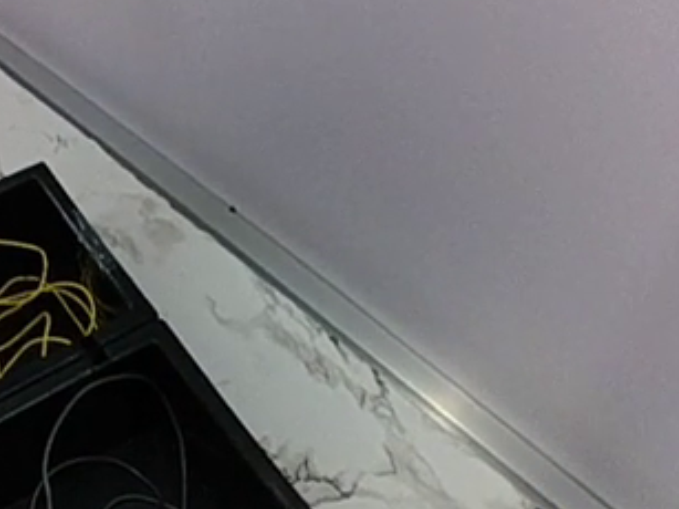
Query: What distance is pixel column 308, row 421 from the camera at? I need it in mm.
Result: Maybe 401 mm.
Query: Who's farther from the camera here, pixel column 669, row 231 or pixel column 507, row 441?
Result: The more distant is pixel column 507, row 441.
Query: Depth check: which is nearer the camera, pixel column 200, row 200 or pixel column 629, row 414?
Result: That's pixel column 629, row 414.
